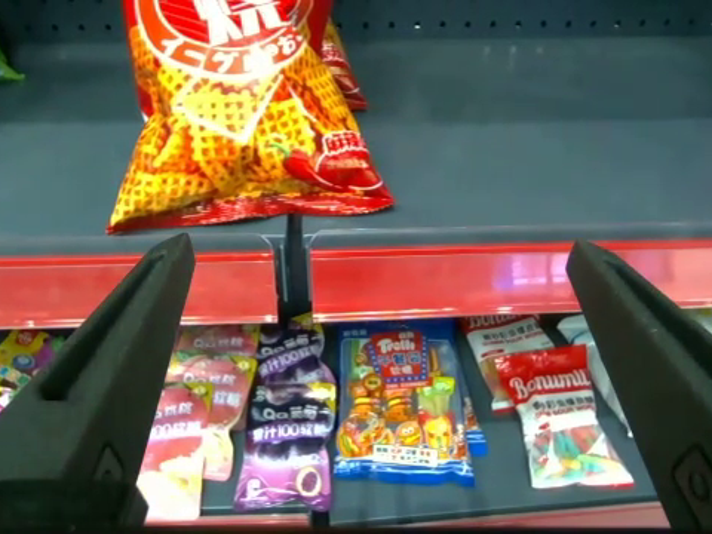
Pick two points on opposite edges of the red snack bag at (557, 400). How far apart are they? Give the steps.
Physical size: about 17.1 cm
Endpoints: (542, 350), (582, 484)
Size in pixels = sqrt((582 - 542)^2 + (484 - 350)^2) = 140 px
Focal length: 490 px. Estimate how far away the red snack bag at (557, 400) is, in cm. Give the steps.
Distance from the camera = focal length * physical size / size in pixels = 490 * 17.1 / 140 = 59.9 cm
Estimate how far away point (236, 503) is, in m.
0.536
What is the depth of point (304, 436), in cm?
57.7
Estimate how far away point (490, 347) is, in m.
0.688
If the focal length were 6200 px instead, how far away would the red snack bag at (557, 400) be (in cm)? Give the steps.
Distance from the camera = focal length * physical size / size in pixels = 6200 * 17.1 / 140 = 757.3 cm
